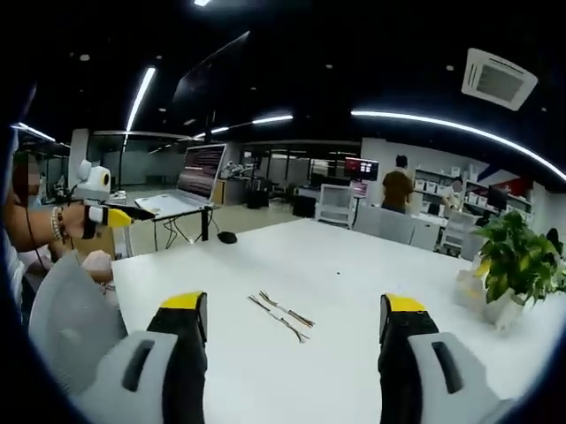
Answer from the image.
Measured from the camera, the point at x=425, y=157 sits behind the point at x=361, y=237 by 3.03 meters.
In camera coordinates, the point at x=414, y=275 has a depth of 0.58 meters.
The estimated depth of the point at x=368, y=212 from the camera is 1.32 meters.
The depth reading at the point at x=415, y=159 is 4.25 meters.
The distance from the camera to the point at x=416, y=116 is 2.81 meters.
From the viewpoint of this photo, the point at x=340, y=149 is 5.21 meters away.
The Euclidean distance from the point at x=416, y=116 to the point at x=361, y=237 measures 3.60 meters.
